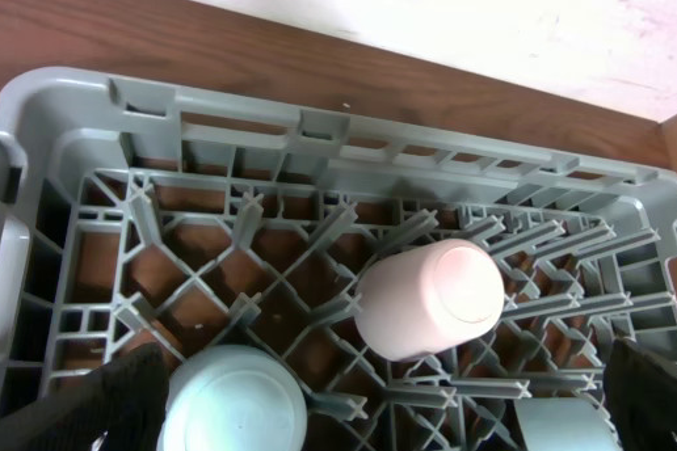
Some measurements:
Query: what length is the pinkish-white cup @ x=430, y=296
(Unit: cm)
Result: 10.0 cm
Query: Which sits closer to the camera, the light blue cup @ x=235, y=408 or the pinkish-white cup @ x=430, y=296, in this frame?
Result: the light blue cup
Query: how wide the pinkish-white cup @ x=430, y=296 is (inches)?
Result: 2.4 in
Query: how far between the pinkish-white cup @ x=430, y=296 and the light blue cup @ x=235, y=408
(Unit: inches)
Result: 4.3 in
